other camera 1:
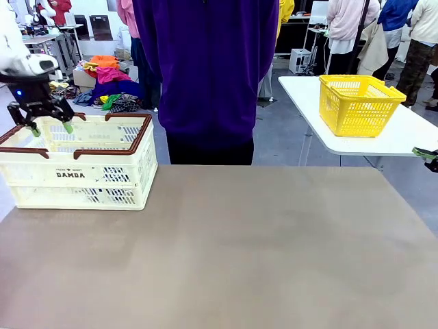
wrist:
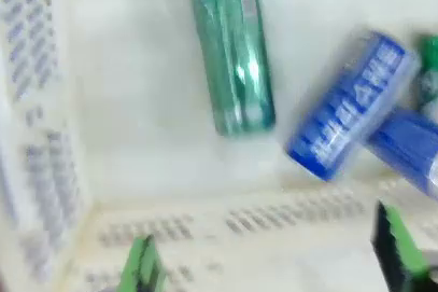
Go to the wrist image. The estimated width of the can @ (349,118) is six centimetres.
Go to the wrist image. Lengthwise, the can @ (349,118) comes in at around thirteen centimetres.
